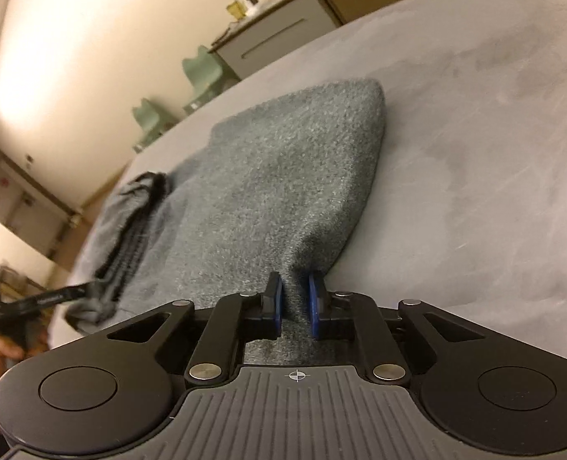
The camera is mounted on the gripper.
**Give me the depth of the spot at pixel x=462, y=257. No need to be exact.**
12 cm.

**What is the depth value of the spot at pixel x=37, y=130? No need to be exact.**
266 cm.

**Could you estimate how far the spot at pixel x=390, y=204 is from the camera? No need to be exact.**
16 cm.

